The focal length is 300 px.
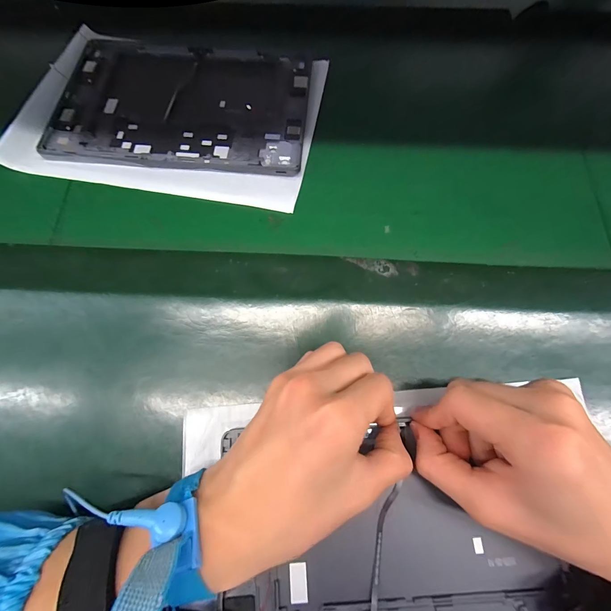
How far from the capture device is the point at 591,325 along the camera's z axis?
0.762ft

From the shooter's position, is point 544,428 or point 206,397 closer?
point 544,428

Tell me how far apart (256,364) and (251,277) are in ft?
0.230

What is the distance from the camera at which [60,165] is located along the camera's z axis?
0.287m

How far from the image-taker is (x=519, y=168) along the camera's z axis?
0.292m

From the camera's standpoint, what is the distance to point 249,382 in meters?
0.226

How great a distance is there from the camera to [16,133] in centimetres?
28.7

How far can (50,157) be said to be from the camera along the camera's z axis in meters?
0.289

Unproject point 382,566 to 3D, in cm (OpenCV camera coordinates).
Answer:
(4.9, 16.5, 18.9)

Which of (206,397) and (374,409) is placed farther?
(206,397)

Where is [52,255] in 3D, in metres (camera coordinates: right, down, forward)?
(-0.215, -0.042, 0.252)

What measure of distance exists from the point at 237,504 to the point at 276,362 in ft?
0.324

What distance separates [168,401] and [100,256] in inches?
5.48

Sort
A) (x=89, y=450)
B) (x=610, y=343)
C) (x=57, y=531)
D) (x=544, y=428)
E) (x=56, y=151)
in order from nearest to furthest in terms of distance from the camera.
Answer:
(x=544, y=428)
(x=57, y=531)
(x=89, y=450)
(x=610, y=343)
(x=56, y=151)

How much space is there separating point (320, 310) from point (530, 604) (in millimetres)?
225

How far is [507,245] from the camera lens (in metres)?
0.271

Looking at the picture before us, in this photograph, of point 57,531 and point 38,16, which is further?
point 38,16

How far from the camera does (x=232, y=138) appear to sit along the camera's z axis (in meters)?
0.299

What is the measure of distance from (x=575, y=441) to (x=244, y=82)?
1.330 ft

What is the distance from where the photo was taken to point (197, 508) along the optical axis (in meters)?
0.156

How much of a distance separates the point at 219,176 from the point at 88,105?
0.175 m

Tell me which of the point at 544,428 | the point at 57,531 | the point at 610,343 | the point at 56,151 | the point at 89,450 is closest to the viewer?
the point at 544,428

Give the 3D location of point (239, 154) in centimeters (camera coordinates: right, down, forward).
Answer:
(-6.4, -14.7, 29.0)
